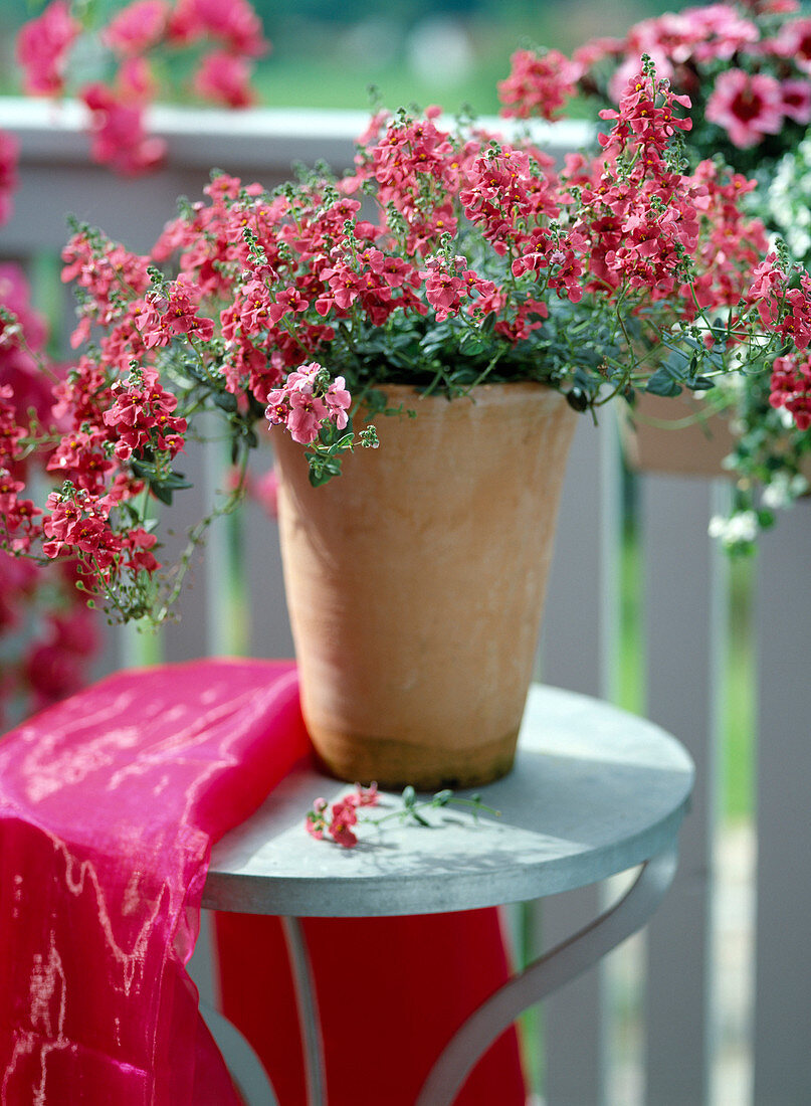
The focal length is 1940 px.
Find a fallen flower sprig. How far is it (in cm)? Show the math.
Position in the image: (369, 796)
Opposite edges: (305, 820), (495, 809)
Span in the image = √((495 - 305)² + (820 - 809)²) = 190 px
Real span ≈ 11.8 cm
Distance = focal length × real span / span in the image = 1940 × 11.8 / 190 = 120.5 cm
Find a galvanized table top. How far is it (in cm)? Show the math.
Position in the image: (467, 862)
Opposite edges: (206, 895), (692, 772)
Span in the image = √((692 - 206)² + (895 - 772)²) = 501 px
Real span ≈ 31.2 cm
Distance = focal length × real span / span in the image = 1940 × 31.2 / 501 = 120.8 cm
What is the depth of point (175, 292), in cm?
110.1
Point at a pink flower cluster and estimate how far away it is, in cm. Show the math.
Position in the image: (309, 402)
Opposite edges: (267, 418), (346, 390)
Span in the image = √((346 - 267)² + (418 - 390)²) = 84 px
Real span ≈ 4.6 cm
Distance = focal length × real span / span in the image = 1940 × 4.6 / 84 = 106.2 cm
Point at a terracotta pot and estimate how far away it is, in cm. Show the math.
Position in the image: (424, 583)
Opposite edges: (378, 782), (480, 387)
Span in the image = √((480 - 378)² + (782 - 387)²) = 408 px
Real span ≈ 25.7 cm
Distance = focal length × real span / span in the image = 1940 × 25.7 / 408 = 122.2 cm
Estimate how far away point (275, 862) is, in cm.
116.6
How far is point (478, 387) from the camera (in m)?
1.173
